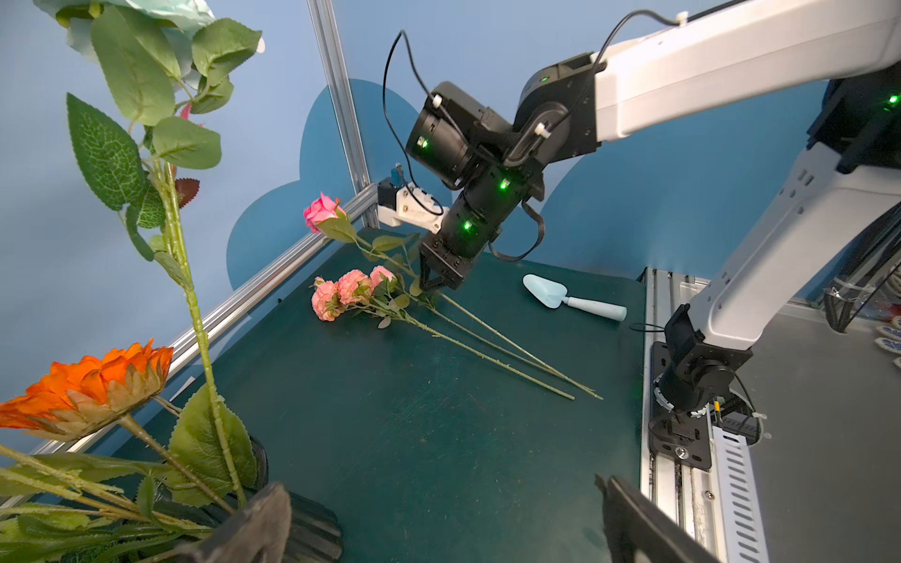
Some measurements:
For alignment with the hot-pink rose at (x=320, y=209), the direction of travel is left.
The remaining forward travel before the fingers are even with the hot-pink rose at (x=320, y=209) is 0.37 m.
